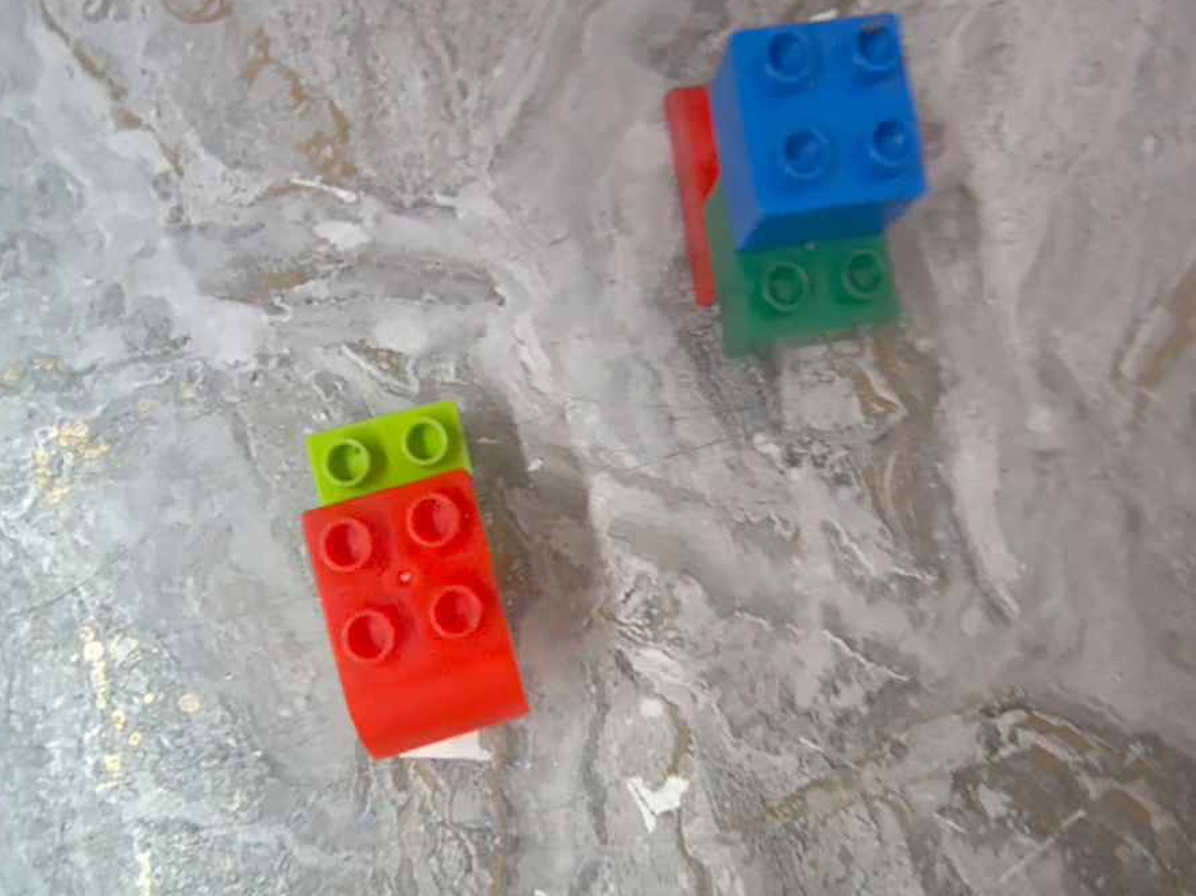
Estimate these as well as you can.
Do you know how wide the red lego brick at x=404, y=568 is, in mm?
31 millimetres

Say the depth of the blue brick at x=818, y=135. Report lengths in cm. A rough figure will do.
16 centimetres

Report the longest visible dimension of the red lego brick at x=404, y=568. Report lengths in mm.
45 millimetres

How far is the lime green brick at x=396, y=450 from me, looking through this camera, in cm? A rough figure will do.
18 centimetres

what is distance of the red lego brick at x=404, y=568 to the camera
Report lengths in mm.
169 millimetres

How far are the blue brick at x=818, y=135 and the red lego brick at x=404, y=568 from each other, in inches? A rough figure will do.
4 inches

